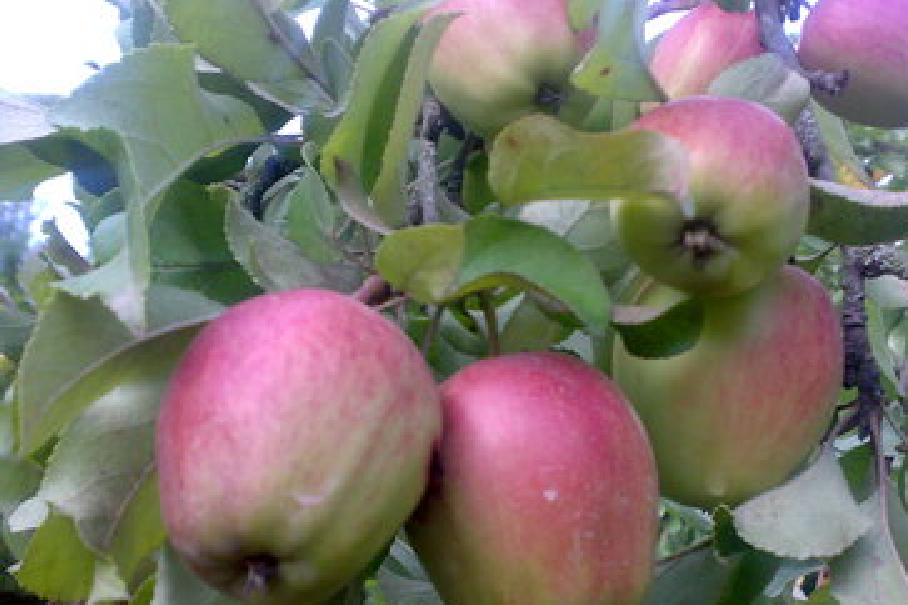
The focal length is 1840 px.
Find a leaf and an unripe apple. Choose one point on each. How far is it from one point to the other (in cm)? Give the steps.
Leaf: pixel (146, 153), depth ~ 49.1 cm
Unripe apple: pixel (293, 446), depth ~ 40.6 cm
Offset in the image plane ~ 9.0 cm
Depth offset = 49.1 - 40.6 = 8.5 cm
Straight-line distance = sqrt(offset in the image plane**2 + depth offset**2) = sqrt(9.0**2 + 8.5**2) = 12.4 cm
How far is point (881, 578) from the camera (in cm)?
49.2
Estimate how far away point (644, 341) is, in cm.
46.4
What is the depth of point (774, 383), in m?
0.486
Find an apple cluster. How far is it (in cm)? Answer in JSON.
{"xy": [549, 426], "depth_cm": 43.7}
